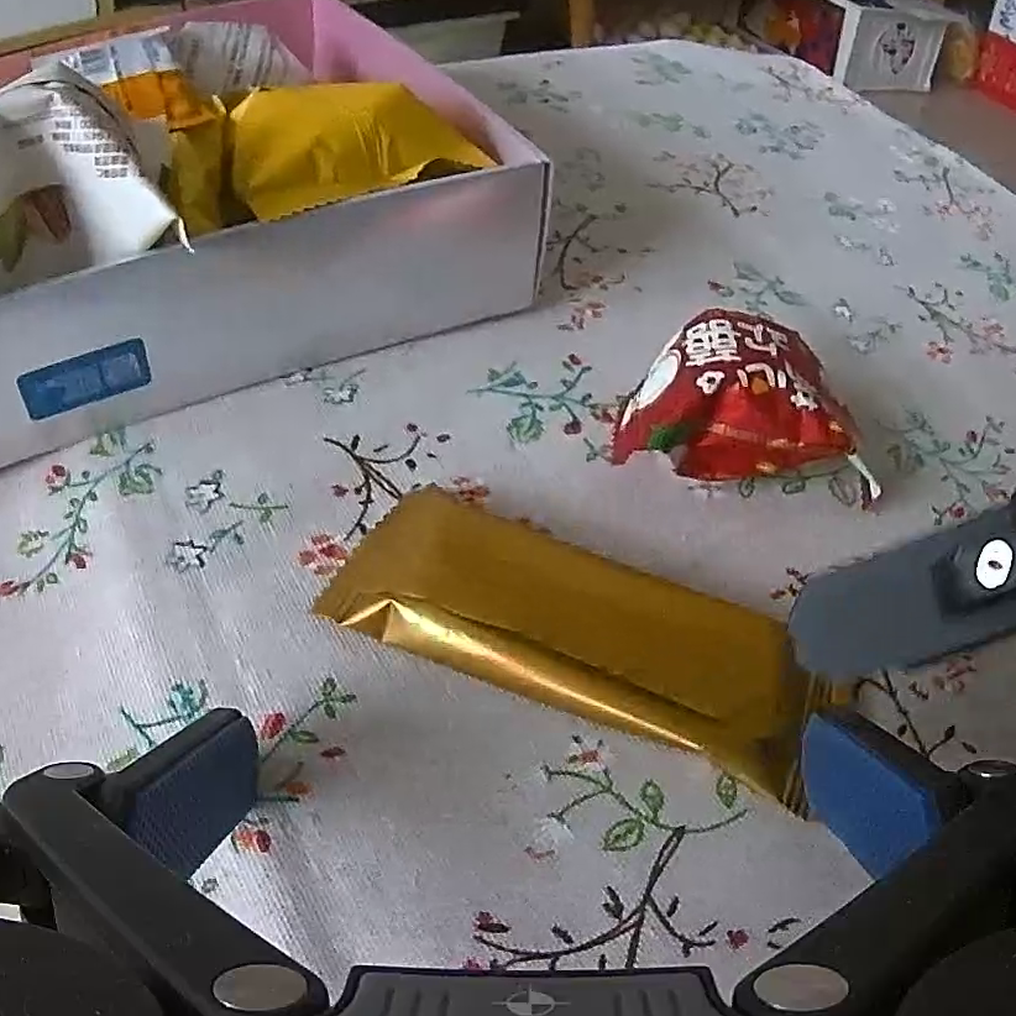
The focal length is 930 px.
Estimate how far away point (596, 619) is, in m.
0.170
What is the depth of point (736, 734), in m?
0.158
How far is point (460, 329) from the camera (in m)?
0.248
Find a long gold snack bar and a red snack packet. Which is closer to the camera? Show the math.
Long gold snack bar: at (466, 588), depth ≈ 17.2 cm
Red snack packet: at (733, 398), depth ≈ 19.6 cm
Comparison: 17.2 < 19.6
Closer: long gold snack bar
